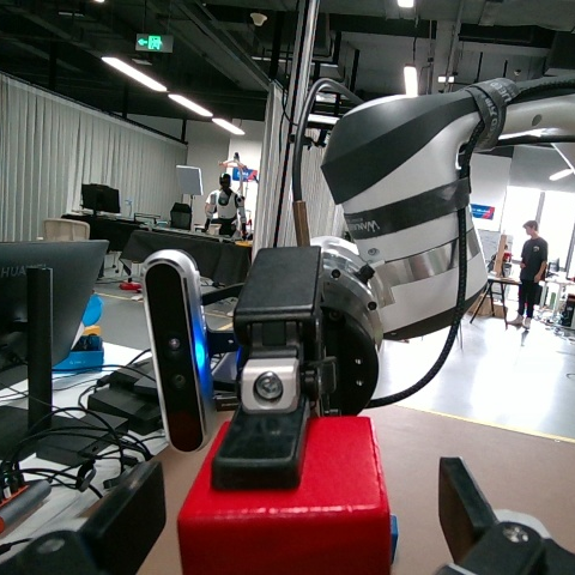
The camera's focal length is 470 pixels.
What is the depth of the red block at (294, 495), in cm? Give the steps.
Real size: about 6.4 cm
Opposite edges: (188, 495), (386, 495)
Size in the image = 386 - 188 = 198 px
Distance from the camera = focal length * real size / size in the image = 470 * 6.4 / 198 = 15.2 cm
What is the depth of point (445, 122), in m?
0.322
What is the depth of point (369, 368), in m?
0.297
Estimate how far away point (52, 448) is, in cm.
84.9
